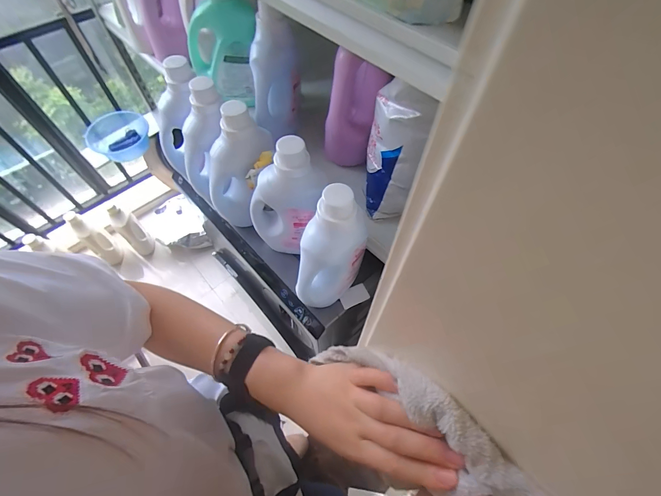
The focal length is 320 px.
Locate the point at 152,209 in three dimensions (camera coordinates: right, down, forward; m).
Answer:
(-0.963, -0.207, 1.722)

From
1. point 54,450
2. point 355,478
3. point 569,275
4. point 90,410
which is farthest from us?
point 355,478

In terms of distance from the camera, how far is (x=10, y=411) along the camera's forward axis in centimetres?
18.1

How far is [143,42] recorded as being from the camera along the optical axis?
1.07 m

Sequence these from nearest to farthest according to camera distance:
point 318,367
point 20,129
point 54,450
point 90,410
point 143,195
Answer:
point 54,450, point 90,410, point 318,367, point 20,129, point 143,195

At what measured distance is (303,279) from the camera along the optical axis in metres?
0.55

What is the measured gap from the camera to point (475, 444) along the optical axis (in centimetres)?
21.2

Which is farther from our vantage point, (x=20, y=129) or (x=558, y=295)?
(x=20, y=129)

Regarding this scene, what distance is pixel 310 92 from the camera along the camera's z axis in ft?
2.73

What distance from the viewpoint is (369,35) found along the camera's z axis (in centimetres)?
36.8

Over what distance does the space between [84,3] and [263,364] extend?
1.57 m

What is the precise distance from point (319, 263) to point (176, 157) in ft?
1.71

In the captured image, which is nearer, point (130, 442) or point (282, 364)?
point (130, 442)

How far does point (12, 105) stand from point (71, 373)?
1.71m

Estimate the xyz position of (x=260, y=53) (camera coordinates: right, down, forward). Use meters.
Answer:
(-0.139, -0.386, 0.632)

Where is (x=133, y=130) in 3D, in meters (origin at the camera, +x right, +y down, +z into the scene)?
(-0.838, -0.498, 1.352)

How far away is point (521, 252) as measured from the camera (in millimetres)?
513

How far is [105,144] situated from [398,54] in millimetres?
1494

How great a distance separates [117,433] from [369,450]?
0.619 ft

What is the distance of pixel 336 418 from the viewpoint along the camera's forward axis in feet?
0.97

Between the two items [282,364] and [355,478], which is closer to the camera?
[282,364]

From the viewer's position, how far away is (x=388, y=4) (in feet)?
1.04

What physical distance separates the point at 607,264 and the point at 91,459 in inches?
24.16
